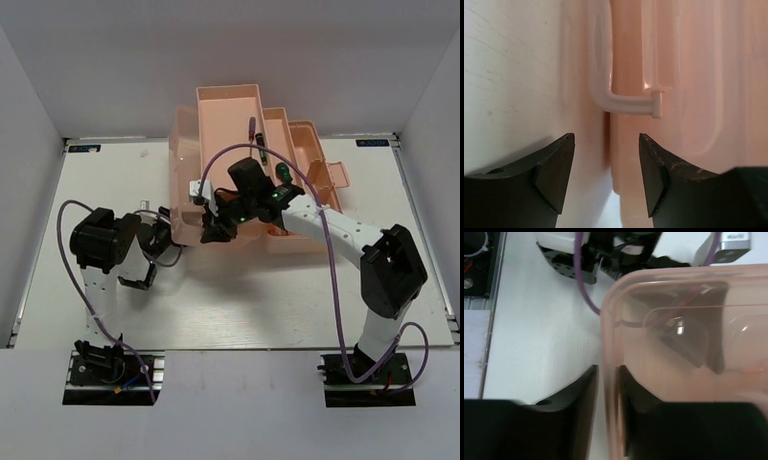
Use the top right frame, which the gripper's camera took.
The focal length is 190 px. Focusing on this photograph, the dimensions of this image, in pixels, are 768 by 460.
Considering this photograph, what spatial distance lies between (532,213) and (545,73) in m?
0.089

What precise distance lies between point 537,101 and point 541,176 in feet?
0.180

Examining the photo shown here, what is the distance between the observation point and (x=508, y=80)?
0.095 m

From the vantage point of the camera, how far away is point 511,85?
98mm

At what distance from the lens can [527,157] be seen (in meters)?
0.093

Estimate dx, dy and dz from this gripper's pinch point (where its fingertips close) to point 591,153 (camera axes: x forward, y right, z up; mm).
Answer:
(78, -20, -29)

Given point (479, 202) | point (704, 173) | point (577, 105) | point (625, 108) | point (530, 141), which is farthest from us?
point (577, 105)

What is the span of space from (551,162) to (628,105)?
0.069 meters

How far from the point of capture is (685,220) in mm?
60

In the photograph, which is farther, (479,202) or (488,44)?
(488,44)

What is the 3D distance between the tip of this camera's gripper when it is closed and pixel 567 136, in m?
0.032

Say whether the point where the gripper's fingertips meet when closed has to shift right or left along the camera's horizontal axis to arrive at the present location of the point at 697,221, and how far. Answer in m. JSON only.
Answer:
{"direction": "right", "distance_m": 0.030}

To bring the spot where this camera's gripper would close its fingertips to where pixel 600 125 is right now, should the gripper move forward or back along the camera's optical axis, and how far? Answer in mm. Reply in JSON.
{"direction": "forward", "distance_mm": 108}

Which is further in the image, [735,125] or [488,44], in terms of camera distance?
[735,125]

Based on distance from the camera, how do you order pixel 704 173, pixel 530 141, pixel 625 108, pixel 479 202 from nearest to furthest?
pixel 479 202 → pixel 704 173 → pixel 530 141 → pixel 625 108

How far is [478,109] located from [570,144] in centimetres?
6.8

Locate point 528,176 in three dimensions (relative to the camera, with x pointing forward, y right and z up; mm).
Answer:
(71, -32, -24)

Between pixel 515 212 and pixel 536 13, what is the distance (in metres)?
0.110

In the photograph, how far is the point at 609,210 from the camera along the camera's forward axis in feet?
1.071

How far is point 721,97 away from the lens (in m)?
0.203

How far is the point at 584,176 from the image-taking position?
0.681 ft

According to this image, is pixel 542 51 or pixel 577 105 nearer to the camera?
pixel 542 51

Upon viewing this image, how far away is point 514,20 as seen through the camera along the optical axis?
97mm

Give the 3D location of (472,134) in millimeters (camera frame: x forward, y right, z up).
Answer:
(77, -58, -8)

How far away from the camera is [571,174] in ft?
0.569

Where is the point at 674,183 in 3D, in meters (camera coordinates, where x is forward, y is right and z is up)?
(0.064, 0.022, -0.023)

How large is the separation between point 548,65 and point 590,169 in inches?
5.47
